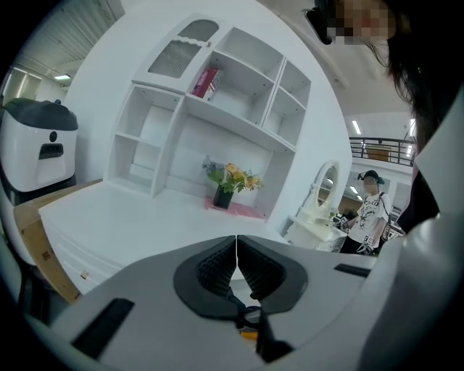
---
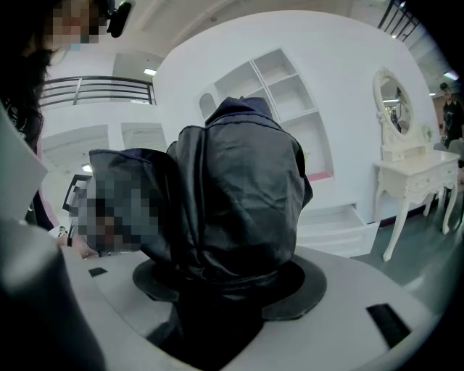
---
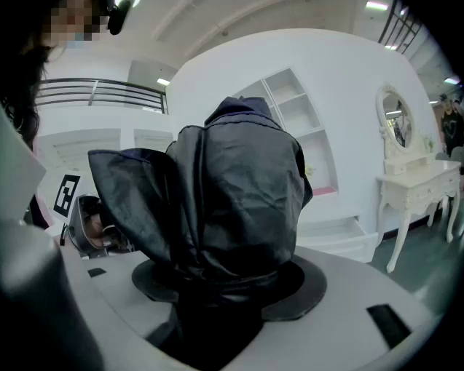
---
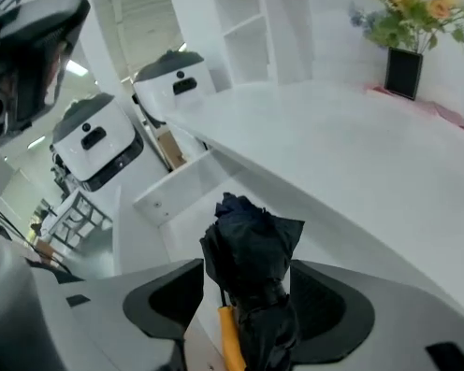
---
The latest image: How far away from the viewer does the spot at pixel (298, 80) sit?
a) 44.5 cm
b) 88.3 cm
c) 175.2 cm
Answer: a
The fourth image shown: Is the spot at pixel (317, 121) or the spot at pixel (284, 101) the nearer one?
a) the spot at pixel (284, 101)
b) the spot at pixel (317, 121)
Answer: b
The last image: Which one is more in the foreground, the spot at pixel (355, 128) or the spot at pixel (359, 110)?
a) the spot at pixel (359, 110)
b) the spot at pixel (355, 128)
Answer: b
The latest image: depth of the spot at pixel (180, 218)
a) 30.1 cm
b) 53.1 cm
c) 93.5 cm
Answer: a
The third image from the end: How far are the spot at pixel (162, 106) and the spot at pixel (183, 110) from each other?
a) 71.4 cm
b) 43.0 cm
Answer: a
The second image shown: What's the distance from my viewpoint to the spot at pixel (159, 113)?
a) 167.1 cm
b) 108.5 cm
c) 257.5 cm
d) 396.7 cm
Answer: a
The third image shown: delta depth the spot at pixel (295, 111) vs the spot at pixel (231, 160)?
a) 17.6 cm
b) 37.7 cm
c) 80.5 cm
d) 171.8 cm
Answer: c
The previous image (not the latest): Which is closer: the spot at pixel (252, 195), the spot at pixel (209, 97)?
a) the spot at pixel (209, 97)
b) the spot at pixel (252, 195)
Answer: b
